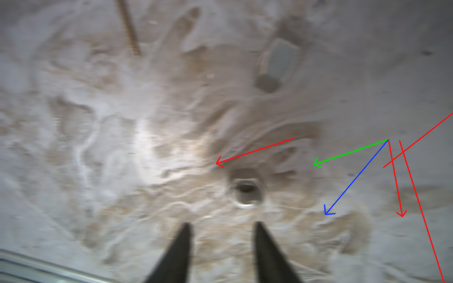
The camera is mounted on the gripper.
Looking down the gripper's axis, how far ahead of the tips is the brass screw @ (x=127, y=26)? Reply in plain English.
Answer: 4.6 centimetres forward.
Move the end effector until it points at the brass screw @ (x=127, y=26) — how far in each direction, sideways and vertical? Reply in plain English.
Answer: About 5.2 centimetres to the left and 10.1 centimetres up.
